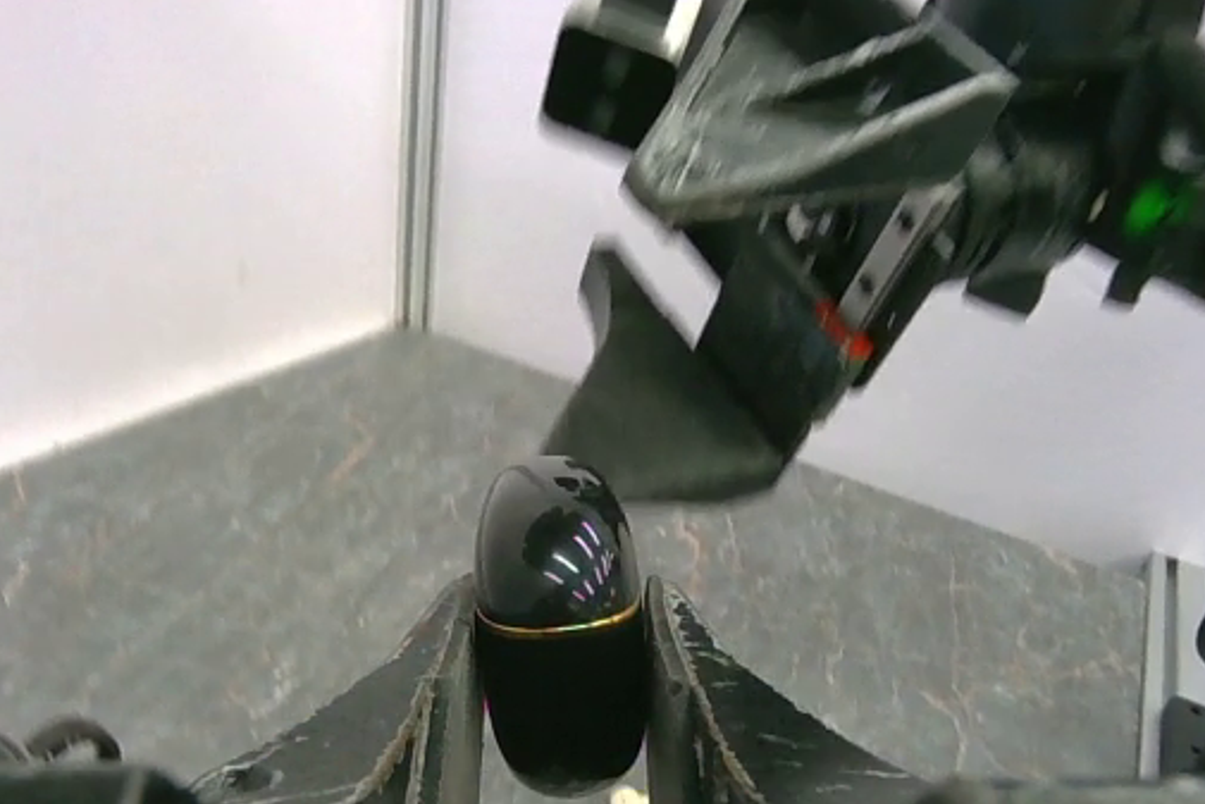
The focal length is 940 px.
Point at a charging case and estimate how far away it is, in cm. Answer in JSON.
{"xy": [557, 628], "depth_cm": 12.1}
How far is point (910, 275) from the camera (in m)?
0.23
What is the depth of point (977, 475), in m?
0.77
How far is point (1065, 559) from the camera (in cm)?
70.8
